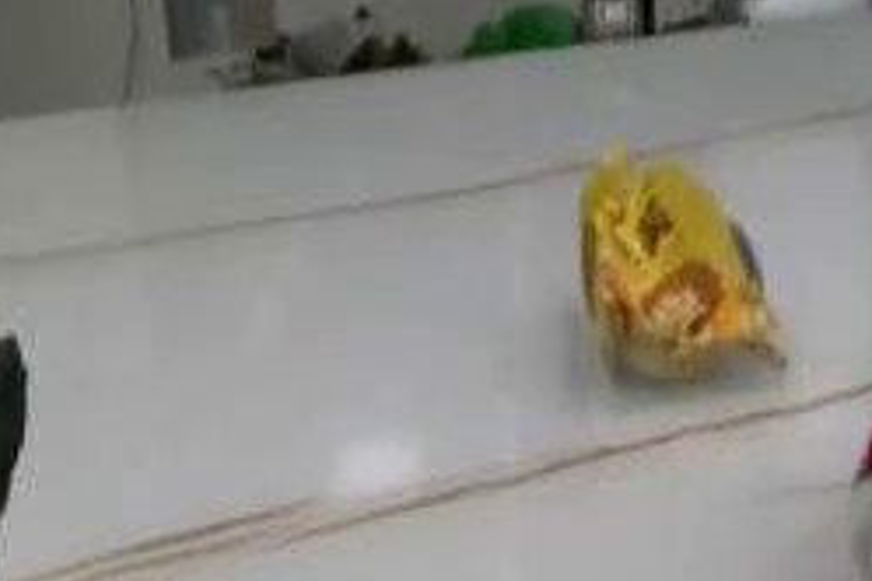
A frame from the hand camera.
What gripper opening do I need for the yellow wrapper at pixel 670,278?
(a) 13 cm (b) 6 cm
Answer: b
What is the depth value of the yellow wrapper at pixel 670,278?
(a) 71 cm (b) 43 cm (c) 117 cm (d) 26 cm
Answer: b
